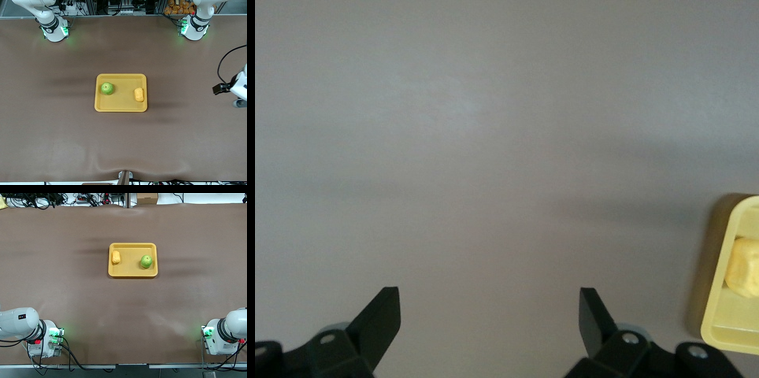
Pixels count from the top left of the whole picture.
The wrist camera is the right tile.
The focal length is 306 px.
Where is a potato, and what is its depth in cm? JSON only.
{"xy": [744, 268], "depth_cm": 44.1}
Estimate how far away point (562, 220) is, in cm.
49.9
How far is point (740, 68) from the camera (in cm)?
42.4
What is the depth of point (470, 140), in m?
0.49
